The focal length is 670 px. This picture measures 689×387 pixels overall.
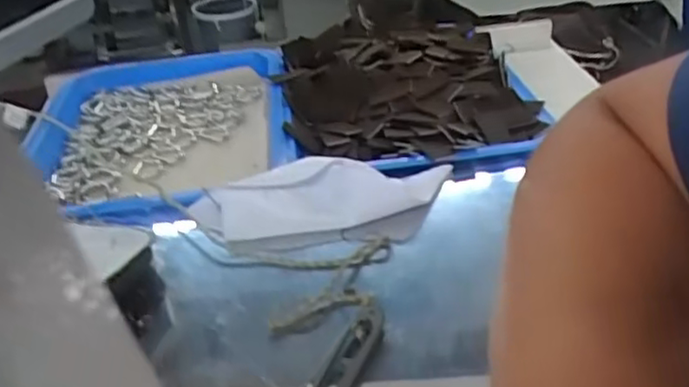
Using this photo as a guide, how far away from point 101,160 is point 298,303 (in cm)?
27.6

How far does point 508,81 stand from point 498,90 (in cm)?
2.9

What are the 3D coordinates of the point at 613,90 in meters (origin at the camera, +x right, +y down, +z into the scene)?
(0.149, -0.057, 0.373)

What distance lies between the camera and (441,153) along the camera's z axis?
51.5 centimetres

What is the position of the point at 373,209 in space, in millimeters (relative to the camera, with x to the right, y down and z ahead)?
(20, 11, 463)

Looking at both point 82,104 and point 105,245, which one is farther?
point 82,104

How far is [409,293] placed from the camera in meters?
0.396

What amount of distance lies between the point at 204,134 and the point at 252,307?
0.265 meters

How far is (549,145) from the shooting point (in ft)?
1.215

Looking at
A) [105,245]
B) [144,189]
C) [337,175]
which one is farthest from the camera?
[144,189]

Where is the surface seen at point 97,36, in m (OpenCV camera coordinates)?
(-0.973, -0.620, 2.642)

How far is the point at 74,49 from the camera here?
2.713 meters

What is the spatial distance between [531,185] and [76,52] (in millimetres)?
2720

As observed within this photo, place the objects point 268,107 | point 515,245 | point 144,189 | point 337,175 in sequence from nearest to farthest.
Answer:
point 515,245 < point 337,175 < point 144,189 < point 268,107

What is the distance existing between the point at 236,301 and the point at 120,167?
228 millimetres

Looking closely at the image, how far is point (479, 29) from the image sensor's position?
0.711 metres

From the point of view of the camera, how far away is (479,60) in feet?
2.102

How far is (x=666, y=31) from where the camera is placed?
2.322 metres

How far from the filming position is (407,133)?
1.772 feet

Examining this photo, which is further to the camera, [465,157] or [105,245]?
[465,157]

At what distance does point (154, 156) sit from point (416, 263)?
28.3 cm

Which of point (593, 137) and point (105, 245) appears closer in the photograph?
point (593, 137)

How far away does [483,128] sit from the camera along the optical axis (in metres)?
0.534
